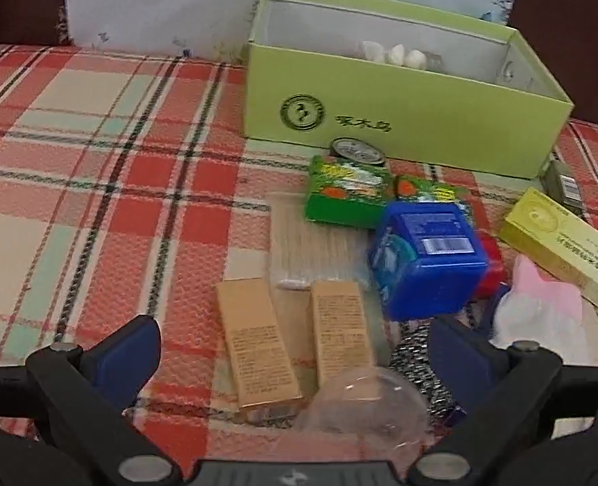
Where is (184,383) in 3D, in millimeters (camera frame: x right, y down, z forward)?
(-61, 76, 261)

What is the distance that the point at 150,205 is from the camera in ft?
1.131

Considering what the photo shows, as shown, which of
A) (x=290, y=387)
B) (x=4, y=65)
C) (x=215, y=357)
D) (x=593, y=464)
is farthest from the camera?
(x=4, y=65)

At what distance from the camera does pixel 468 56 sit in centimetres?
50.3

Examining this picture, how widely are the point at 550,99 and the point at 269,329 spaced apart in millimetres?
297

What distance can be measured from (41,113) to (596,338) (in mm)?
493

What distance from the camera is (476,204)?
0.403m

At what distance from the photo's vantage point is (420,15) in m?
0.473

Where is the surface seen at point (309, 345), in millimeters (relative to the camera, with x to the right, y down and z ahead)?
(6, 60, 290)

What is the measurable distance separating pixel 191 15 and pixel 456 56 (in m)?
0.288

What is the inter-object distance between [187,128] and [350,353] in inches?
9.57

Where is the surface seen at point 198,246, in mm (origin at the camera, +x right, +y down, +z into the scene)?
(-66, 3, 328)

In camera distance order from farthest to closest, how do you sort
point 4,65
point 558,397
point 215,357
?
point 4,65 > point 215,357 > point 558,397

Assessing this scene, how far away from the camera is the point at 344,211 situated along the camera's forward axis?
1.117 ft

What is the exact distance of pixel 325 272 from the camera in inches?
12.72

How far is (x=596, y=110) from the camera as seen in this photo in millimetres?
558

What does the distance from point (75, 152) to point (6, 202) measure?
0.073 meters

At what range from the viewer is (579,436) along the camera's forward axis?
2.51 inches

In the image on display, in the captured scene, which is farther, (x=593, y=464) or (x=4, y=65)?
(x=4, y=65)

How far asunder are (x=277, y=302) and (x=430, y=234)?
3.98 inches

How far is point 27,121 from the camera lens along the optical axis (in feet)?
1.261

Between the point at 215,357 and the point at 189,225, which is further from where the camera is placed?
the point at 189,225

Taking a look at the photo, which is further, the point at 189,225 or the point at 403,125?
the point at 403,125
